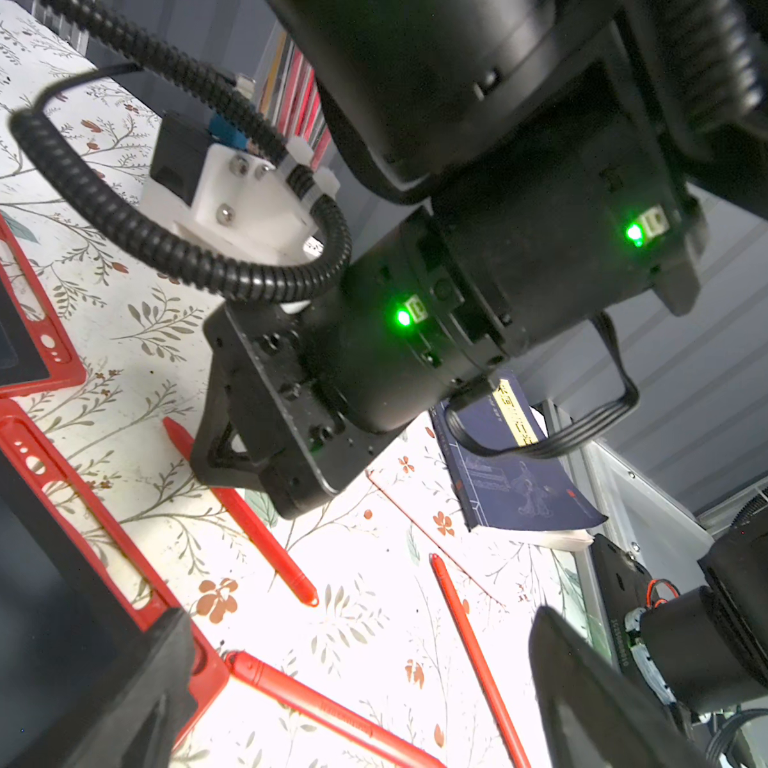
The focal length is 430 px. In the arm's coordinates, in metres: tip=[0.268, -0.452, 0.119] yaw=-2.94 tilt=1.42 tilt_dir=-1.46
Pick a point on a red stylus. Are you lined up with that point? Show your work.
Red stylus: pixel (244, 516)
Going straight down, the gripper lands at: (206, 757)
Offset right in the picture ≈ -0.008 m, after correcting for the viewing angle (in raw pixels, the point is right of the landing spot)
Offset up in the picture ≈ 0.085 m
Picture right, in the arm's axes = (cos(yaw), sin(yaw)) = (cos(-2.94), sin(-2.94)) = (-0.980, -0.200)
Picture up, in the arm's axes = (-sin(yaw), cos(yaw)) = (0.200, -0.980)
Move = offset right × picture right + offset up × picture up = -0.008 × (-0.980, -0.200) + 0.085 × (0.200, -0.980) = (0.025, -0.082) m
Target = tip + move = (0.268, -0.452) + (0.025, -0.082) = (0.293, -0.534) m
Length of the move = √(0.025² + (-0.082)²) = 0.086 m
Lined up (within 0.02 m)? 0.086 ≥ 0.02, so no
